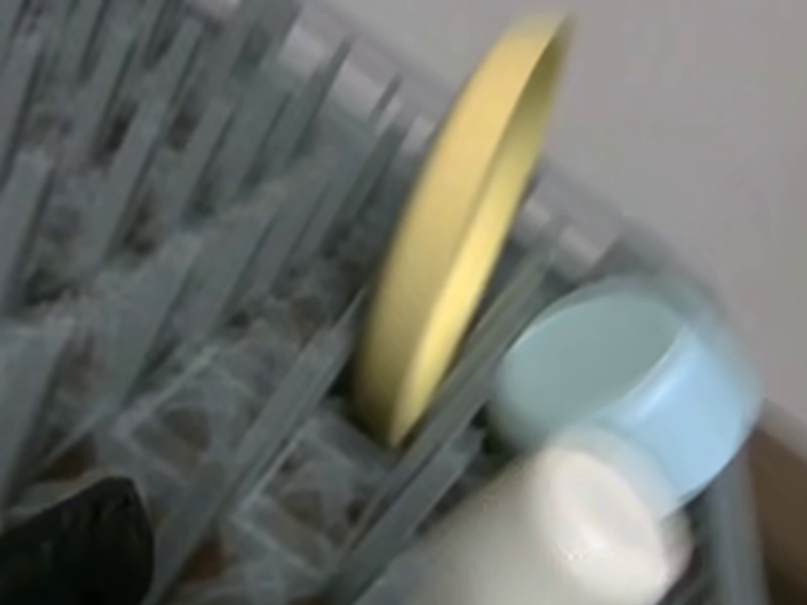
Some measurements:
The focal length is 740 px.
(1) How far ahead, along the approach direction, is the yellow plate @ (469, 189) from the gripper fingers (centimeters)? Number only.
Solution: 15.4
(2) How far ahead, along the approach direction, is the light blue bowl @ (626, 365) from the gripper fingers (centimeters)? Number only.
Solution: 19.5
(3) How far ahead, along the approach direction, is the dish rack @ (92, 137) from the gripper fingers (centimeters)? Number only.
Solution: 27.2
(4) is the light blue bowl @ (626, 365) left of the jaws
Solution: nope
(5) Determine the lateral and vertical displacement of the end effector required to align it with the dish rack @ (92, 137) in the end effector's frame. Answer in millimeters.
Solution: 188 left and 29 down
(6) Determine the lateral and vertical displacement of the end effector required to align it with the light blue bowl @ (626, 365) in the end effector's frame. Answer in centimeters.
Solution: 6.2 right and 10.6 down
